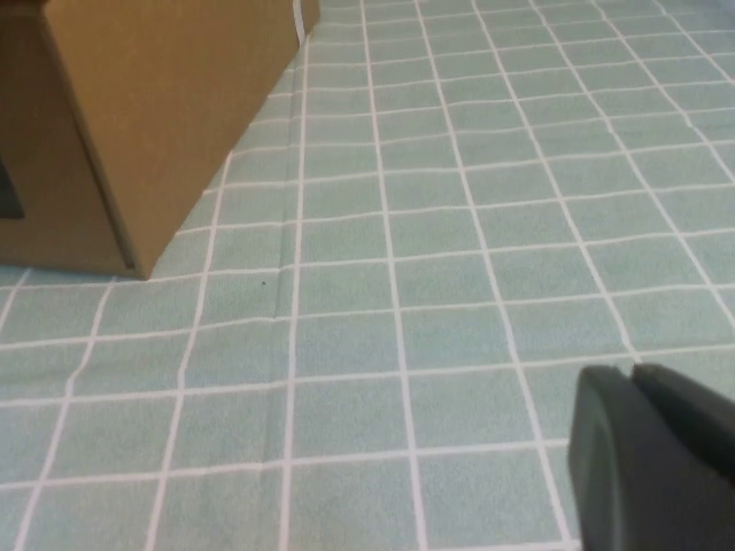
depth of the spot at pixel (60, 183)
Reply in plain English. Seen from the camera, the spot at pixel (60, 183) lies at a depth of 0.320 meters.
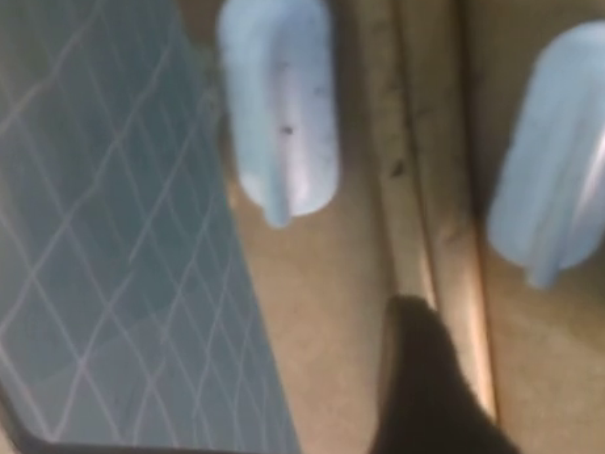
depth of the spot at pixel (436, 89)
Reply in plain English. Seen from the camera, the spot at pixel (436, 89) lies at a depth of 0.112 meters.
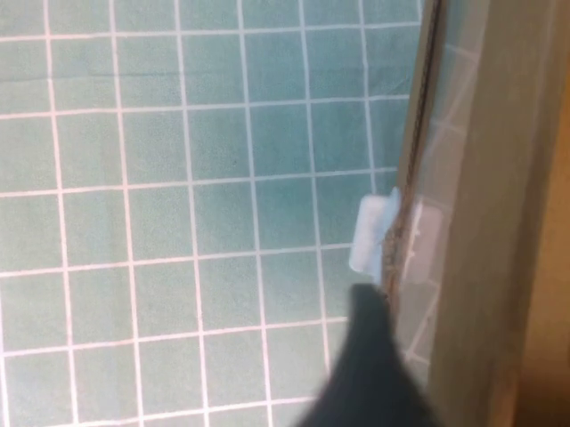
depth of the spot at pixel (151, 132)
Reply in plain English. Seen from the camera, the spot at pixel (151, 132) lies at a depth of 0.346 meters.
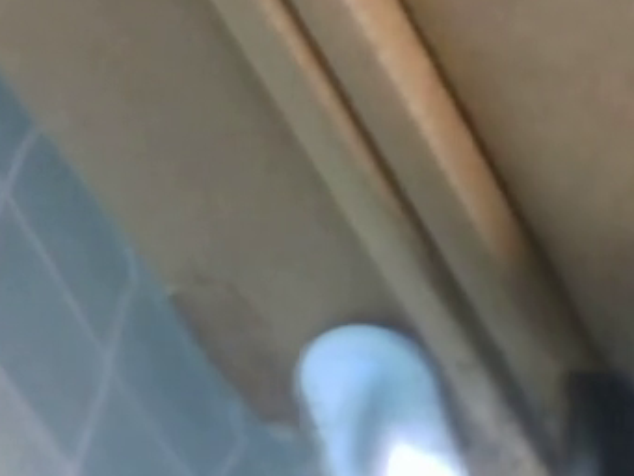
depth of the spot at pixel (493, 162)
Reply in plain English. Seen from the camera, the spot at pixel (493, 162) lies at a depth of 0.114 meters.
